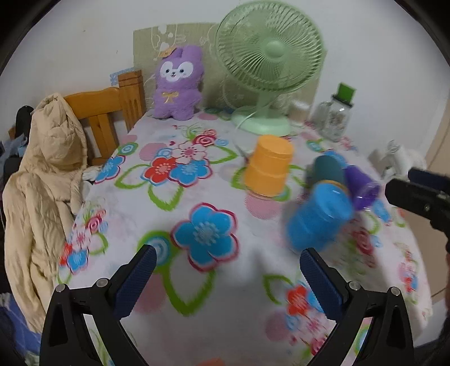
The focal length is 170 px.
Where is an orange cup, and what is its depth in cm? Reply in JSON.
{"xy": [267, 169], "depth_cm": 22.7}
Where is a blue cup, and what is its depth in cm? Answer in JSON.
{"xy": [319, 219], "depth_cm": 16.4}
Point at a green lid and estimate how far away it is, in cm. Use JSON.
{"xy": [346, 92], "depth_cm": 33.4}
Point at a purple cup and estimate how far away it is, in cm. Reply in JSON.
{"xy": [364, 189], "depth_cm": 21.7}
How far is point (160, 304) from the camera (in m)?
0.149
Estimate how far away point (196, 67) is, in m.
0.350
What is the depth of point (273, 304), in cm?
16.0
